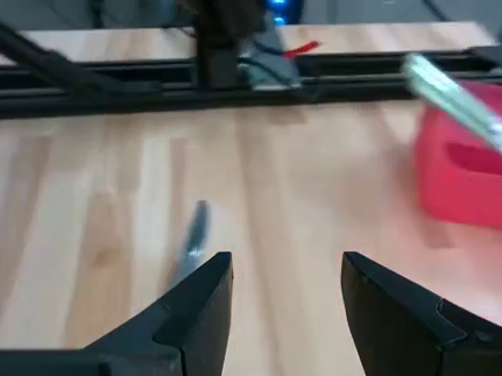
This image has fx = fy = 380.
[request] For the silver blade at x=193, y=249, what's the left/right correction for the gripper?
1) right: 0.062 m
2) left: 0.062 m
[reply] 2)
[request] Guess how far the silver blade at x=193, y=249 is from the lens.
1) 0.302 m
2) 1.063 m
3) 0.566 m
[reply] 1)
